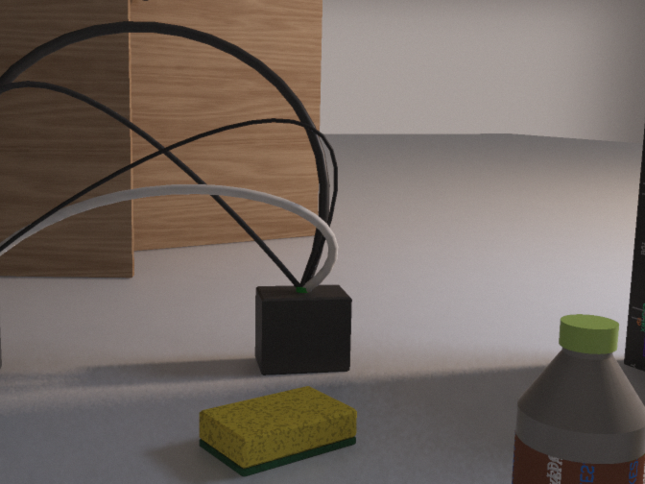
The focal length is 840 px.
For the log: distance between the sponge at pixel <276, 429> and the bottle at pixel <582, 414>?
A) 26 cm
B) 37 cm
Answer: A
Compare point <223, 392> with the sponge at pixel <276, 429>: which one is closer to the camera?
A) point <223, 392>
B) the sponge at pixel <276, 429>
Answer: B
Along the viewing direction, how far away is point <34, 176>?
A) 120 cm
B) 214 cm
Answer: A
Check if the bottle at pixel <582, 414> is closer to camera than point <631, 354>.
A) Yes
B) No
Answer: A
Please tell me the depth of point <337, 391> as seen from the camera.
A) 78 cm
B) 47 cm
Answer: A
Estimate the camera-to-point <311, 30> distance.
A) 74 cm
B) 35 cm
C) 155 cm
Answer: C
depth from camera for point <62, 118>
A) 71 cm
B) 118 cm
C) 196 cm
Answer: B
